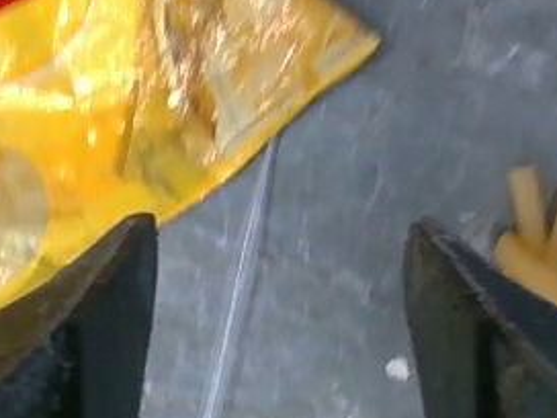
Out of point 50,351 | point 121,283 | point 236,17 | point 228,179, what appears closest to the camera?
point 50,351

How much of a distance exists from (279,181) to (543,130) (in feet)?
0.263

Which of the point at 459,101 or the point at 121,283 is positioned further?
the point at 459,101

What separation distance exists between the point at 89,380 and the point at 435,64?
0.164 metres

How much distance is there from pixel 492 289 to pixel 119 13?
0.546 ft

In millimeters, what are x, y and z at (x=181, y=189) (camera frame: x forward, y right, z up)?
(245, -29, 6)

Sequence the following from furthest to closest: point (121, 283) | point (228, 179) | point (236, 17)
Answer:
point (228, 179)
point (236, 17)
point (121, 283)

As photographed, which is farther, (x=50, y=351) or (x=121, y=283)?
(x=121, y=283)

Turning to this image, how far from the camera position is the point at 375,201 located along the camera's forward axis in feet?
0.798

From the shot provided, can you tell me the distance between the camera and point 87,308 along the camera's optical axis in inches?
4.04

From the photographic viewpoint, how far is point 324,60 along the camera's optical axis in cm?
22.6

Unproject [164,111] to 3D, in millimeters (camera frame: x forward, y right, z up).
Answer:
(242, -34, 30)

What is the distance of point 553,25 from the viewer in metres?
0.230

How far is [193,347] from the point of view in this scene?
10.11 inches

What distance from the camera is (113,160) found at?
0.243 metres

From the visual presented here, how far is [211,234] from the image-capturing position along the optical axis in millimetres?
251

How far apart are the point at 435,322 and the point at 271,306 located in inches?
5.15

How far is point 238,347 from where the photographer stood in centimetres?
25.5

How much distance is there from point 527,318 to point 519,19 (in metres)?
0.157

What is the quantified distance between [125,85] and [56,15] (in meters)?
0.030

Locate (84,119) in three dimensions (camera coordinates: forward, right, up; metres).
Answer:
(0.244, -0.059, 0.027)

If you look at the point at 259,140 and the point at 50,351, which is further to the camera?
the point at 259,140

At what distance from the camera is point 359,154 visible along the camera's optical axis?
242 mm
